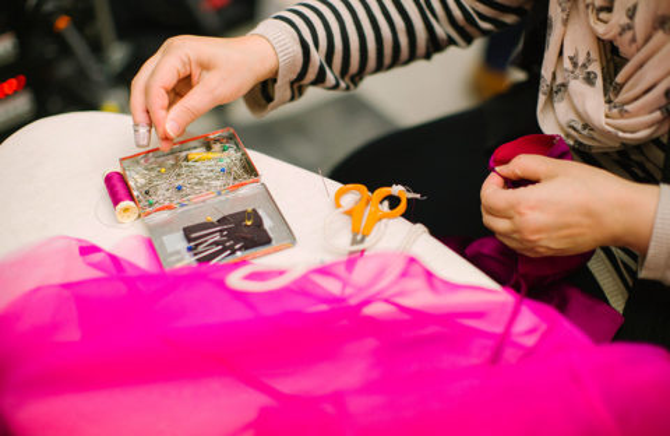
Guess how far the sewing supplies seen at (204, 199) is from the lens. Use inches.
Roughly 24 in
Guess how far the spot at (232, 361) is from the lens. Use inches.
Roughly 20 in
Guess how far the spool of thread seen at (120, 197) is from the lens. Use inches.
Roughly 24 in
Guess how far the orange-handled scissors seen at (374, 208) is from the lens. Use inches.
Roughly 24 in
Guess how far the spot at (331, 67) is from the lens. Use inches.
Roughly 29 in
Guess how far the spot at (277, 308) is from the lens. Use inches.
Roughly 20 in
